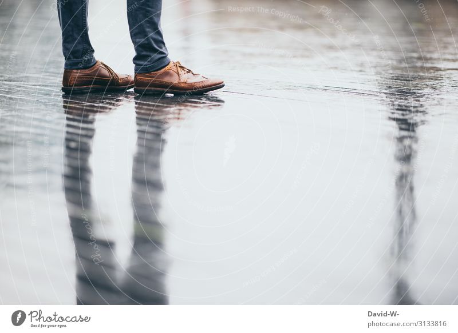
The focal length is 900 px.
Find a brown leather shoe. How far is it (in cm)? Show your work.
Position in the image: (174, 81)
Edge pixels: (135, 80), (224, 83)
Apparent size = √((224 - 135)² + (83 - 80)²) = 89 px
True size ≈ 29.2 cm
Depth = focal length · true size / apparent size = 900 · 29.2 / 89 = 295.3 cm
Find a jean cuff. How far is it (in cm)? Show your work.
Position in the image: (152, 66)
Edge pixels: (134, 71), (169, 61)
Apparent size = √((169 - 134)² + (71 - 61)²) = 36 px
True size ≈ 12.2 cm
Depth = focal length · true size / apparent size = 900 · 12.2 / 36 = 305.0 cm
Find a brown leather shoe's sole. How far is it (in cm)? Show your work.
Position in the image: (176, 91)
Edge pixels: (133, 90), (224, 85)
Apparent size = √((224 - 133)² + (90 - 85)²) = 91 px
True size ≈ 30.0 cm
Depth = focal length · true size / apparent size = 900 · 30.0 / 91 = 296.7 cm
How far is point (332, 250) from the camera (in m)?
2.046
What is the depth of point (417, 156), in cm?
241.1
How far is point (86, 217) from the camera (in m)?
2.140
